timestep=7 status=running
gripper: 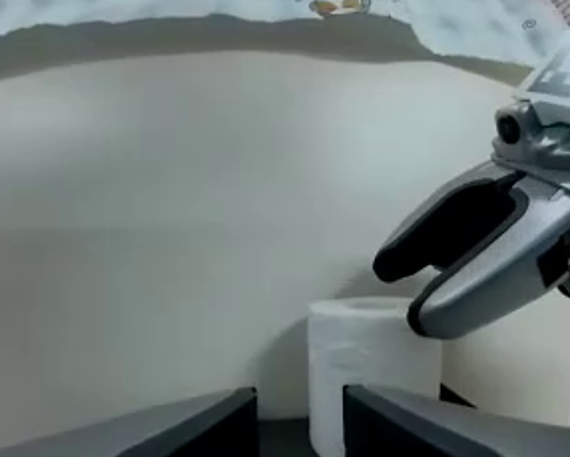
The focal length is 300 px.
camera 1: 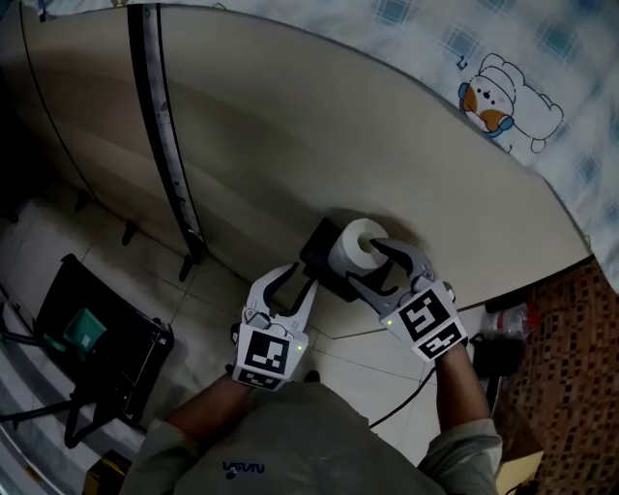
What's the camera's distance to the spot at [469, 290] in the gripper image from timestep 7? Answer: 12.1 cm
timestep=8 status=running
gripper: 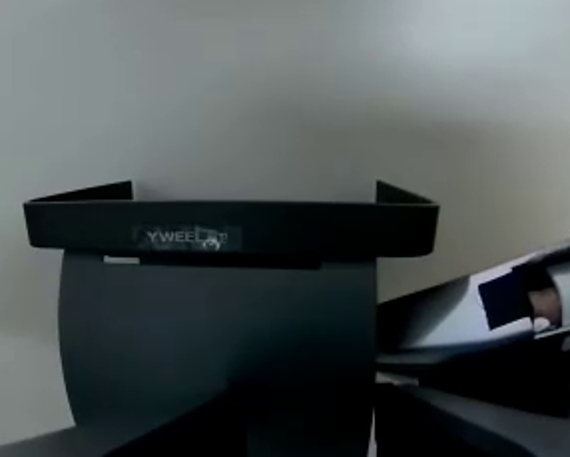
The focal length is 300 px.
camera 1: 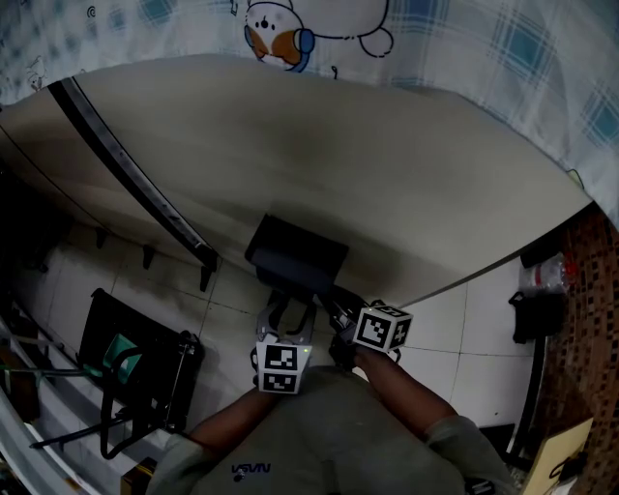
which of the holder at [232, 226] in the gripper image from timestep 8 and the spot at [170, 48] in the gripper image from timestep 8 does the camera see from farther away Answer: the spot at [170, 48] in the gripper image from timestep 8
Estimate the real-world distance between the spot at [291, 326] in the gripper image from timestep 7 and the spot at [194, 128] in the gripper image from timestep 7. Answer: 20.5 cm
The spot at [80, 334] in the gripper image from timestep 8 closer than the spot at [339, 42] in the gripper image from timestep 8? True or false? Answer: true
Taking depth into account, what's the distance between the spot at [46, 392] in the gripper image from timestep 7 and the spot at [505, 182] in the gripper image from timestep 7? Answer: 40.6 cm
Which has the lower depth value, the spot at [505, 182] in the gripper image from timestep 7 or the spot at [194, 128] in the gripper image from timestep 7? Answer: the spot at [505, 182] in the gripper image from timestep 7
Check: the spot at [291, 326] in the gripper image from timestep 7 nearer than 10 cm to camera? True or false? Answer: false
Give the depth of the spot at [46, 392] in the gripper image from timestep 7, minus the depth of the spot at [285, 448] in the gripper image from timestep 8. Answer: 12.5 cm
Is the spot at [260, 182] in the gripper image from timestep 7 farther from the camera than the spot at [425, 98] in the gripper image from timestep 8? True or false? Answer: true
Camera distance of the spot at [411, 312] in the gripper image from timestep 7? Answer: 13.8 cm
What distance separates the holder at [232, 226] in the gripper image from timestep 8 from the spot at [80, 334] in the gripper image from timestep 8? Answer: 8.6 cm
